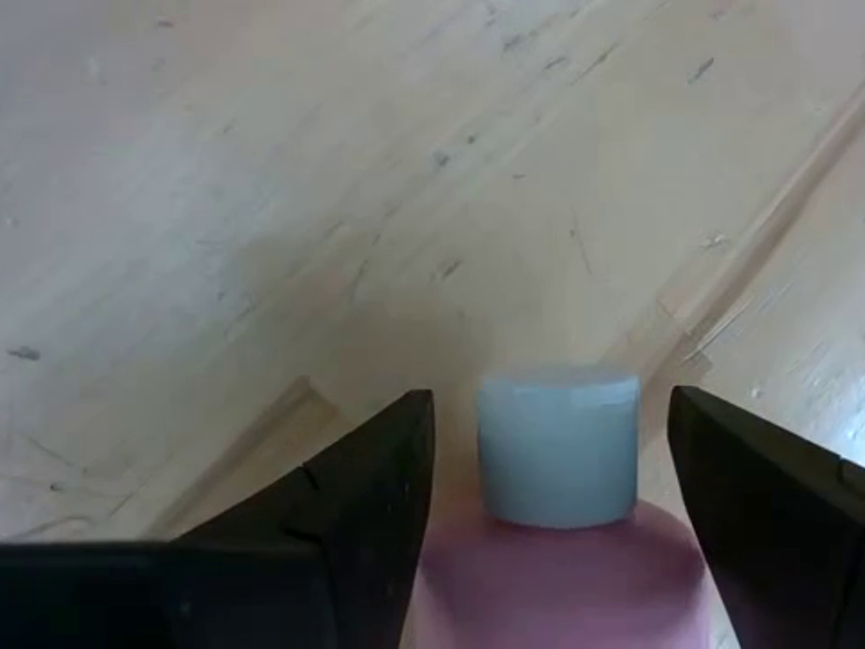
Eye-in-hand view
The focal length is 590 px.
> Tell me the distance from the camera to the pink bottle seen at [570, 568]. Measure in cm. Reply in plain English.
Looking through the camera, the pink bottle seen at [570, 568] is about 9.6cm away.
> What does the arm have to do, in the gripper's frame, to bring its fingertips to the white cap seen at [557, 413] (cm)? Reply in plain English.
The hand-frame displacement from the fingertips to the white cap seen at [557, 413] is 0.2cm to the left, 0.6cm up and 0.8cm back.
